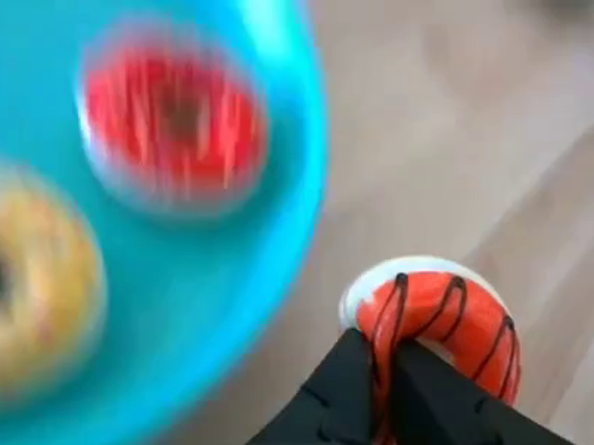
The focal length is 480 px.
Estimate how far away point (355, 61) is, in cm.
18.3
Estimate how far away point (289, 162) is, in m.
0.15
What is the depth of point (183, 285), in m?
0.13
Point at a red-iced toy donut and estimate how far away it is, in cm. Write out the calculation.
Pixel: (171, 111)
Endpoints: (81, 124), (267, 124)
Span in the image = 267 - 81 = 186 px
Physical span ≈ 4.8 cm
Distance from the camera = focal length · physical span / span in the image = 480 · 4.8 / 186 = 12.4 cm
